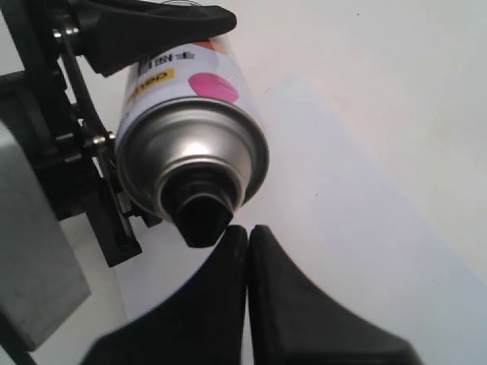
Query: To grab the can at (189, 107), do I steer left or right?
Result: Left
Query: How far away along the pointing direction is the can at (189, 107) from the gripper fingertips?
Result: 3.5 centimetres
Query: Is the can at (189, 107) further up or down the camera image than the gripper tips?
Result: Up
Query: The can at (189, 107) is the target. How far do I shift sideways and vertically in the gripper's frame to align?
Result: 2.0 centimetres to the left / 4.6 centimetres up
